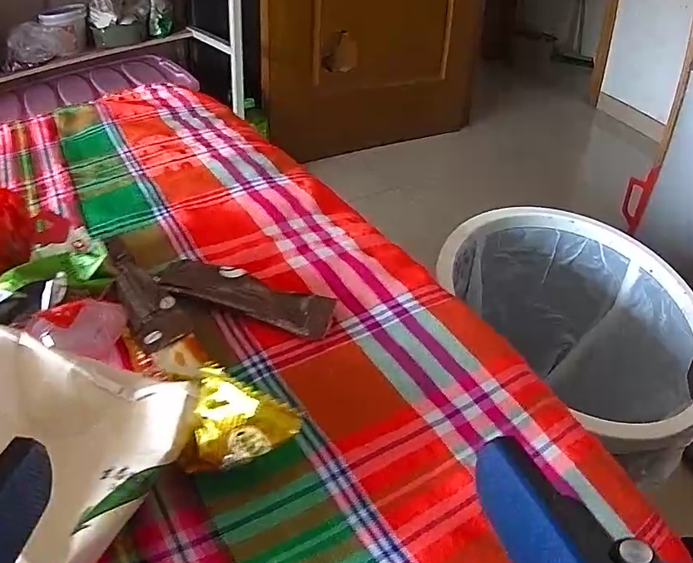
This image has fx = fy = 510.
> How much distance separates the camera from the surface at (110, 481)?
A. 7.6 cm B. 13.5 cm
B.
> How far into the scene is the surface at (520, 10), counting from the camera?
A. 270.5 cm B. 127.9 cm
A.
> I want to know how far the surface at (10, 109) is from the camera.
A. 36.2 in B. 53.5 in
A.
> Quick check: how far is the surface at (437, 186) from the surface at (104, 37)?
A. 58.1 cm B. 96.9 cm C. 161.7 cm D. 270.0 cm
B.
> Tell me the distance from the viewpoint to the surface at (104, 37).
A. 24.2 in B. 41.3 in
B.
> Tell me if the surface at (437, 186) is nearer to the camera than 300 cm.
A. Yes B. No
A.
